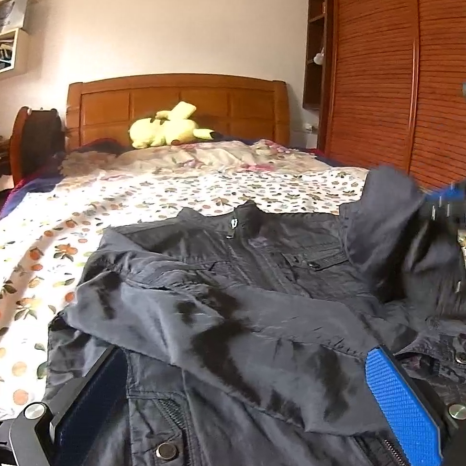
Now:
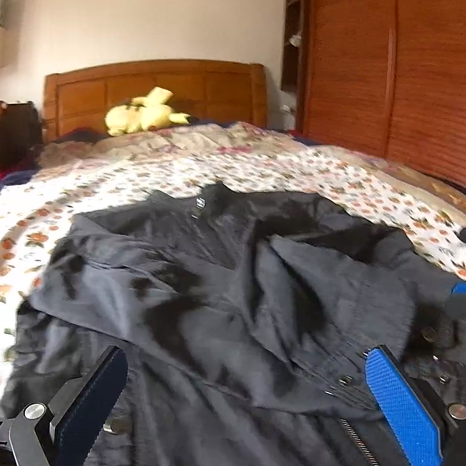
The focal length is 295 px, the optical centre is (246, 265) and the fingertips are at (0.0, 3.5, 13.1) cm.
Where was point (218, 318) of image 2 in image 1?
[266, 344]
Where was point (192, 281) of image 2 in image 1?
[233, 304]
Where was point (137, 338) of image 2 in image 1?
[186, 363]
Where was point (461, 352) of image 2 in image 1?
out of view
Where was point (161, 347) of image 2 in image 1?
[212, 373]
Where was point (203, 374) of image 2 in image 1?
[256, 400]
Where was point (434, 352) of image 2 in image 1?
out of view
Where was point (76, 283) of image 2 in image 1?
[113, 302]
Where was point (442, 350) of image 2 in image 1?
out of view
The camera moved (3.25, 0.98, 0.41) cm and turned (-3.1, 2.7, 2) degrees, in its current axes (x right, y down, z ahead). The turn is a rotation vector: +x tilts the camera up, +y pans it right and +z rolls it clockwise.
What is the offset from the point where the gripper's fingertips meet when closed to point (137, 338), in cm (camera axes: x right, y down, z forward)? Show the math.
Match in image 1: (186, 363)
Lens distortion: too large to triangulate
Estimated depth ≈ 21.4 cm
Right of the camera ≈ -8.5 cm
Down from the camera ≈ 5.7 cm
From the fingertips = (right, down, depth) − fingertips = (-8.5, 5.7, 21.4) − (0.0, 3.5, 13.1) = (-8.5, 2.2, 8.3) cm
Between the fingers? no
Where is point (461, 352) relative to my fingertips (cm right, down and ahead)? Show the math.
Match in image 1: out of view, so can't triangulate
Estimated depth ≈ 20.9 cm
Right of the camera ≈ 19.8 cm
Down from the camera ≈ 8.0 cm
From the fingertips = (right, down, depth) − fingertips = (19.8, 8.0, 20.9) − (0.0, 3.5, 13.1) = (19.8, 4.5, 7.8) cm
Between the fingers? no
